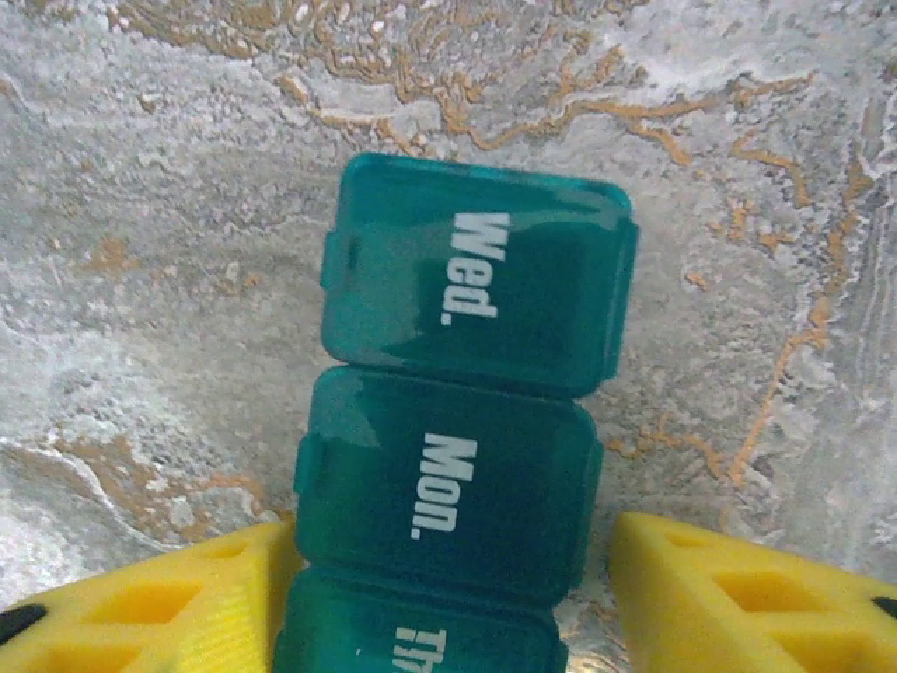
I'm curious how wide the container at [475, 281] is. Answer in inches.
About 1.1 inches.
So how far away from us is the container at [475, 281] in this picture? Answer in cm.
About 7.0 centimeters from the camera.
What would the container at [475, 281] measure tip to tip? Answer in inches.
Approximately 1.6 inches.
